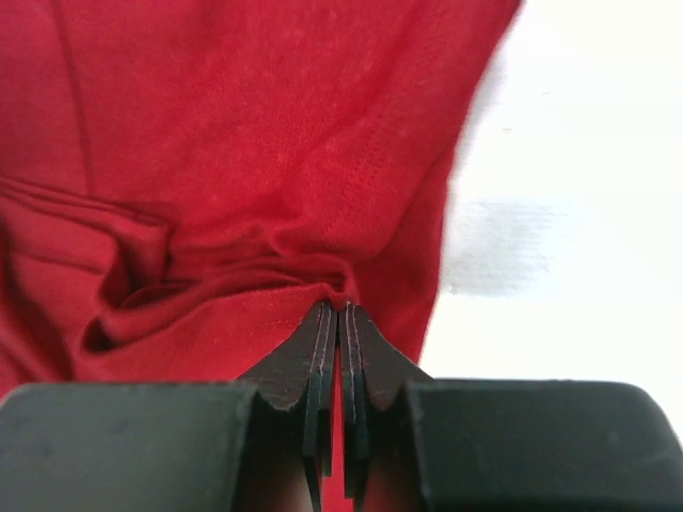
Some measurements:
Report the depth value at the surface at x=78, y=282.
Answer:
About 0.193 m
What's the camera depth reading for the surface at x=47, y=257?
Answer:
About 0.196 m
what depth is the surface at x=158, y=219 at
Answer:
About 0.185 m
is the surface at x=120, y=86 closer than 0.3 m to the camera
Answer yes or no.
Answer:
Yes
Seen from the camera, which is farther off, the surface at x=564, y=46 or the surface at x=114, y=248?
Answer:
The surface at x=114, y=248
What's the distance from my viewpoint to the surface at x=546, y=141?
Answer:
About 0.156 m
Checking: how far is the surface at x=158, y=219 from the surface at x=78, y=282?
Answer:
About 0.051 m
How far would I have to move to get from the surface at x=120, y=86 to the surface at x=564, y=46 in a straight line?
Answer:
About 0.171 m
